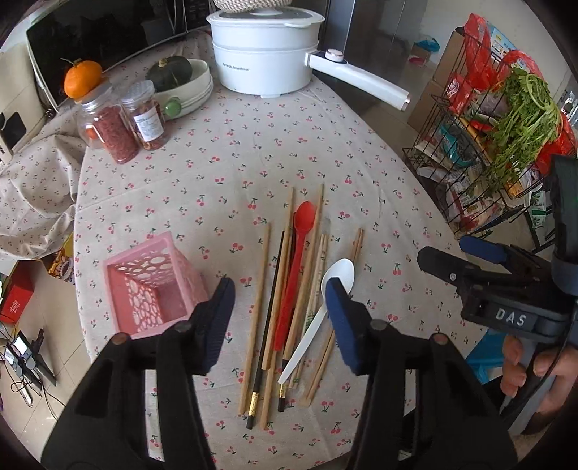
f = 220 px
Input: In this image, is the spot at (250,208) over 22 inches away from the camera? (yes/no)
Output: No.
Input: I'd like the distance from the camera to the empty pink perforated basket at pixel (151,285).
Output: About 22.3 centimeters from the camera.
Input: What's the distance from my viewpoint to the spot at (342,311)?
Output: 8.7 centimeters or so.
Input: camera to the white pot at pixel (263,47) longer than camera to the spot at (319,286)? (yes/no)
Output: Yes.
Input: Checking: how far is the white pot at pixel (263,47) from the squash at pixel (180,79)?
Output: My estimate is 16.4 centimeters.
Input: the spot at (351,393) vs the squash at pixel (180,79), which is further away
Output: The squash at pixel (180,79) lies farther out.
